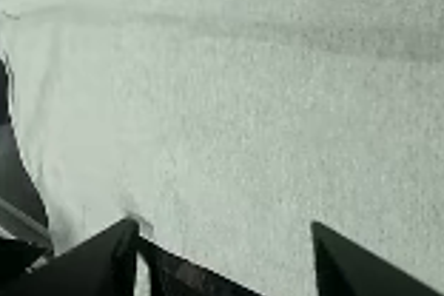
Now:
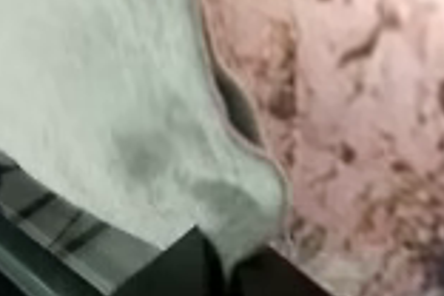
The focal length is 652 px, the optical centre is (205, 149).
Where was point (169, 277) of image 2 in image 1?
on the gripper
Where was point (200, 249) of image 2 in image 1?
on the gripper
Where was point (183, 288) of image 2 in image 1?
on the gripper
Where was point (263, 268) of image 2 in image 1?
on the gripper
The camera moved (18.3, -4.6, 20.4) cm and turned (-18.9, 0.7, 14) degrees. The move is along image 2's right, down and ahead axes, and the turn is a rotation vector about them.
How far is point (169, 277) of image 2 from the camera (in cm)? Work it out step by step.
In image 1: it moves with the camera, so can't triangulate
Depth by eye ≈ 14.8 cm
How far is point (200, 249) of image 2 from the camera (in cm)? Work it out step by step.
In image 1: it moves with the camera, so can't triangulate
Depth by eye ≈ 16.7 cm
